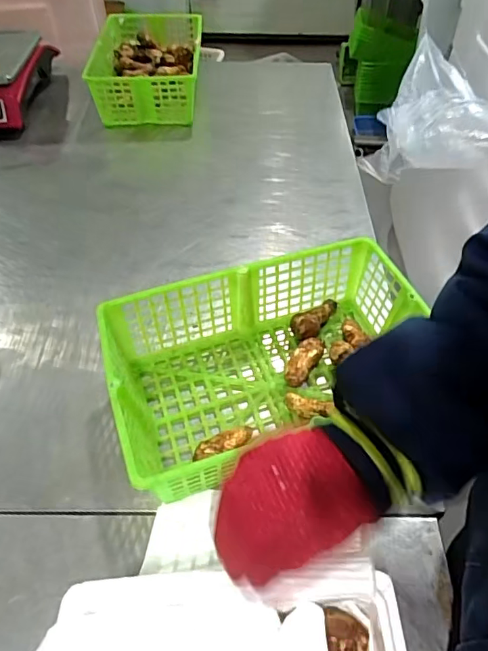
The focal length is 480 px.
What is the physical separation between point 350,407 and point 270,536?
9.3cm

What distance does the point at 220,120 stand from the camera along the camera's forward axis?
0.944 metres

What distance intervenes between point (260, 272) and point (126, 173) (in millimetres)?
397

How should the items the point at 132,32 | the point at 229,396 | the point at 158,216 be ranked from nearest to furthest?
1. the point at 229,396
2. the point at 158,216
3. the point at 132,32

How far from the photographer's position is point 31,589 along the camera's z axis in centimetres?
45.2

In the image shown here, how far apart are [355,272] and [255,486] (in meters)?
0.389

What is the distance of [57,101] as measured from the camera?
3.374 ft

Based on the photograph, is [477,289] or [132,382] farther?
[132,382]

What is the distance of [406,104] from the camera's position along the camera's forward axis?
1.048 metres

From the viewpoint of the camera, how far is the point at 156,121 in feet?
3.038

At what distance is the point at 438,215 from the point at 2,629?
48.85 inches

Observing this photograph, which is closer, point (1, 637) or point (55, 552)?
point (1, 637)

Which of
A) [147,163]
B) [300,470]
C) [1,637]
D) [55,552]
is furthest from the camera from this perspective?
[147,163]

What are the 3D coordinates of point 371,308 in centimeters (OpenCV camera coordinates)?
(16.4, -2.2, 61.9)

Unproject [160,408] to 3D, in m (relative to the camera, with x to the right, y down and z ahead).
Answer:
(-0.097, 0.095, 0.564)

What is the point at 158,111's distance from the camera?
910 mm

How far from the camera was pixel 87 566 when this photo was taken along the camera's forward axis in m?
0.465

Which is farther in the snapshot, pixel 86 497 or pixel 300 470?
pixel 86 497

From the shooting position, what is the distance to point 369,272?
1.991 ft

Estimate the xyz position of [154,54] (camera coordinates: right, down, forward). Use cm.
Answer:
(-19.2, -58.3, 101.7)

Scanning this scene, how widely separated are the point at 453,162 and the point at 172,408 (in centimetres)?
84.9

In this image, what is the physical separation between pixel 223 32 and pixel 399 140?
5.864 feet

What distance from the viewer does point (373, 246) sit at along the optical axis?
58.9 centimetres
